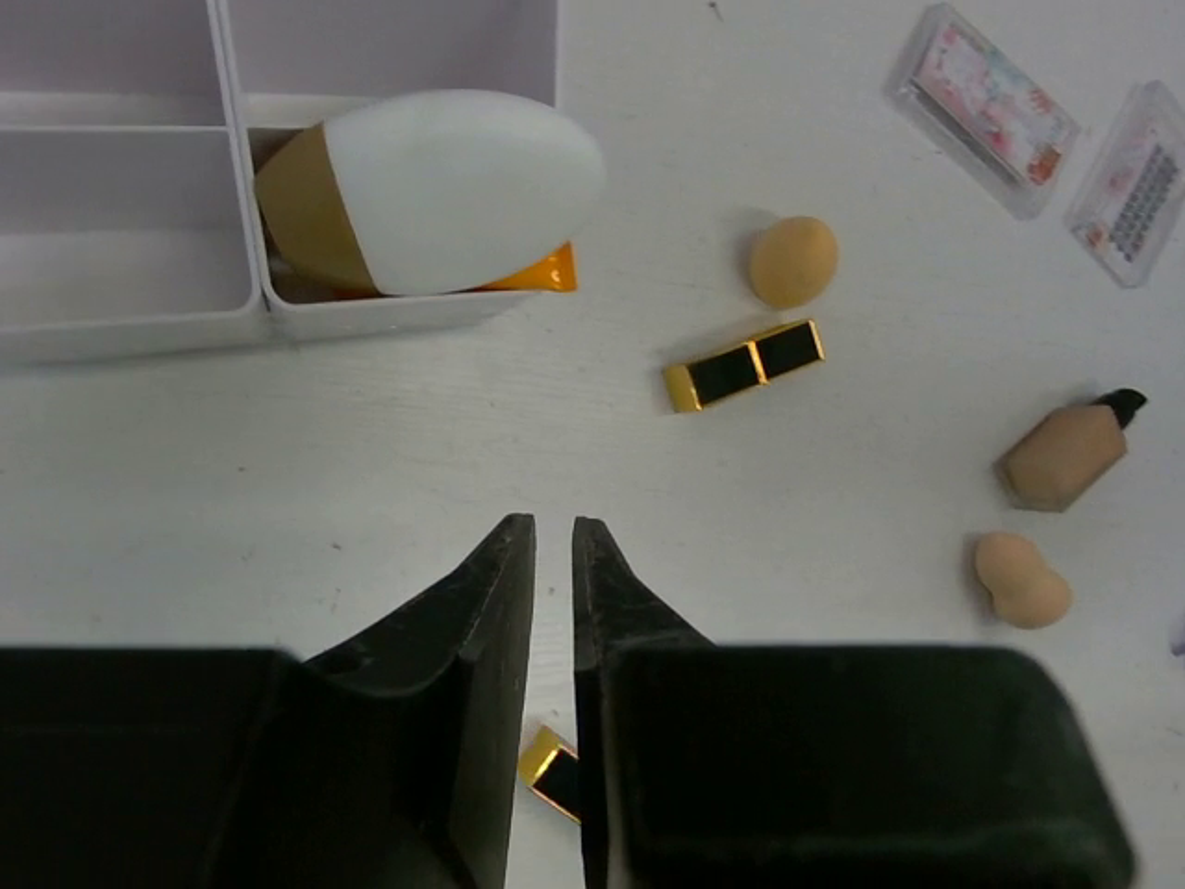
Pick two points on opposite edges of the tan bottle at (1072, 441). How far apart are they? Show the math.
Actual size ~ 4.2 cm
Endpoints: (1048, 415), (1102, 473)
Size in pixels = sqrt((1102 - 1048)**2 + (473 - 415)**2) = 79 px
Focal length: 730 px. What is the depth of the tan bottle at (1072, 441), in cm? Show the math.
Distance = focal length * actual size / size in pixels = 730 * 4.2 / 79 = 38.8 cm
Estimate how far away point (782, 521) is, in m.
0.37
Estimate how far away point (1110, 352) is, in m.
0.45
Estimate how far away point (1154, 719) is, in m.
0.47
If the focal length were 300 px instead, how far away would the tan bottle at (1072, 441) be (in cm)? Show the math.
Distance = focal length * actual size / size in pixels = 300 * 4.2 / 79 = 15.9 cm
